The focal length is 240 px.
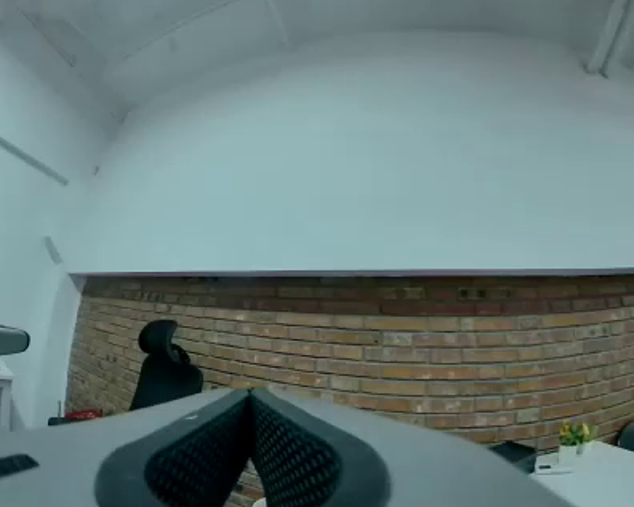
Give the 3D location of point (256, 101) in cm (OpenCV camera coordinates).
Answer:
(-32.7, -95.3, 135.8)

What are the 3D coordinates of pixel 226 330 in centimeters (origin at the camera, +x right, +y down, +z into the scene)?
(-40.4, 35.5, 102.3)

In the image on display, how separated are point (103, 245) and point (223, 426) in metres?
1.762

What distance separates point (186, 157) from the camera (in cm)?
130.1

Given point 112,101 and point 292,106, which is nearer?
point 292,106

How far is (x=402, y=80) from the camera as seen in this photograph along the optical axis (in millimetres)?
1203

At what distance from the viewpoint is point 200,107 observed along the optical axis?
1483 mm

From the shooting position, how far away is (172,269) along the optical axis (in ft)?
3.360

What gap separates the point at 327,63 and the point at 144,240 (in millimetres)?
1569

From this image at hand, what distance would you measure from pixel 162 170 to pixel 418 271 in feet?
5.010

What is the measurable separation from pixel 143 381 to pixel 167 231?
809 millimetres

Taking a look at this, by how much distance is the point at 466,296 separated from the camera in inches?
36.15

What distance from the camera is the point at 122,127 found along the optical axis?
1.759 m

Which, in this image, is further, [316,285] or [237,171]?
[237,171]

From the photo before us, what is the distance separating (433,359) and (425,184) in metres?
0.655

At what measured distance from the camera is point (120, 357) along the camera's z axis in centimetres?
104.9

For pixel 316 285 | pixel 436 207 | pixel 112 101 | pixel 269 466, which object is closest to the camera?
pixel 269 466

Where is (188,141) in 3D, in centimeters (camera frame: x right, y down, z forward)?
(-79.9, -75.4, 136.4)

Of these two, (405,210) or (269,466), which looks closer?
(269,466)

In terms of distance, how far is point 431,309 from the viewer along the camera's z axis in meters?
0.925

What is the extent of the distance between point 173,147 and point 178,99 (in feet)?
2.142

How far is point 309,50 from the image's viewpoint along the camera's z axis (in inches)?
58.31

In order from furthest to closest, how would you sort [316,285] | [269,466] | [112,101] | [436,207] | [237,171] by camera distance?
[112,101]
[237,171]
[316,285]
[436,207]
[269,466]
